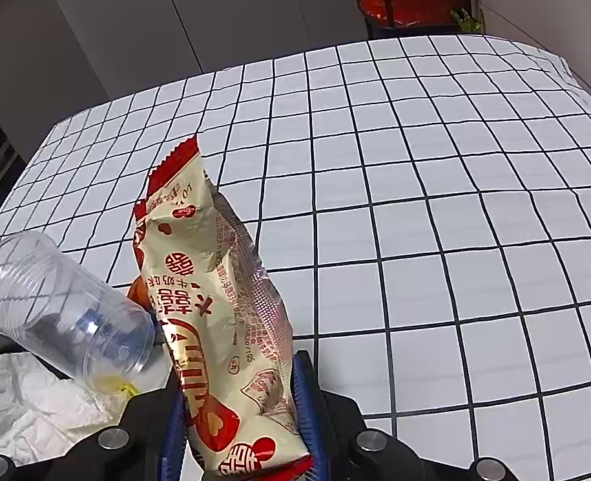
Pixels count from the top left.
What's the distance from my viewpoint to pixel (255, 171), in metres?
Around 0.323 metres.
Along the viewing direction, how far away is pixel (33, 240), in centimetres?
I'd estimate 19.0 centimetres.
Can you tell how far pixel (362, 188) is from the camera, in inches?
Around 11.2 inches.
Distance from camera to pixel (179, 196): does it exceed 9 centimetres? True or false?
true
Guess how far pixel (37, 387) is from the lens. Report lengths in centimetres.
Depth: 17.1 centimetres.
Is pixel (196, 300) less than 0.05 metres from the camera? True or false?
false
